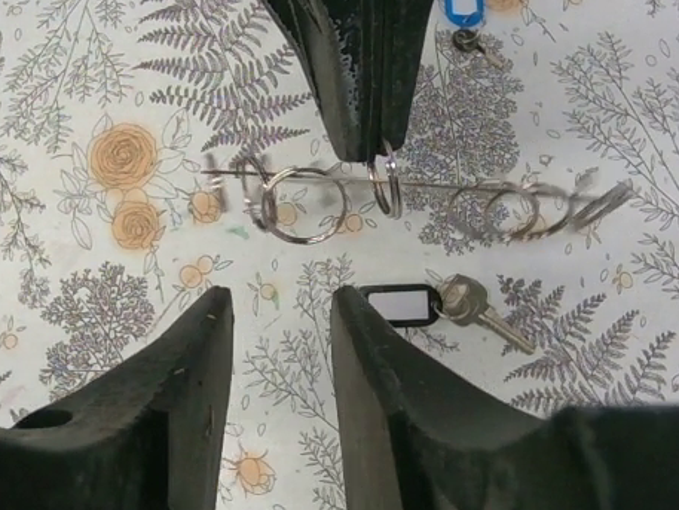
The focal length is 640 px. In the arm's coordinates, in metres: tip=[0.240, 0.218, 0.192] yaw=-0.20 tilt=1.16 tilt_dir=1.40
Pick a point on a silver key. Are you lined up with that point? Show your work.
Silver key: at (468, 310)
Going straight down, the gripper lands at: (307, 358)
Offset right in the picture ≈ 0.083 m
Offset up in the picture ≈ 0.024 m
Picture right, in the arm's axes = (cos(yaw), sin(yaw)) = (cos(-0.20), sin(-0.20)) = (0.980, -0.199)
Picture up, in the arm's axes = (-sin(yaw), cos(yaw)) = (0.199, 0.980)
Move = offset right × picture right + offset up × picture up = 0.083 × (0.980, -0.199) + 0.024 × (0.199, 0.980) = (0.086, 0.007) m
Goal = tip + move = (0.240, 0.218) + (0.086, 0.007) = (0.326, 0.225) m
Length of the move = √(0.086² + 0.007²) = 0.086 m
Lined up (within 0.02 m)? 0.086 ≥ 0.02, so no
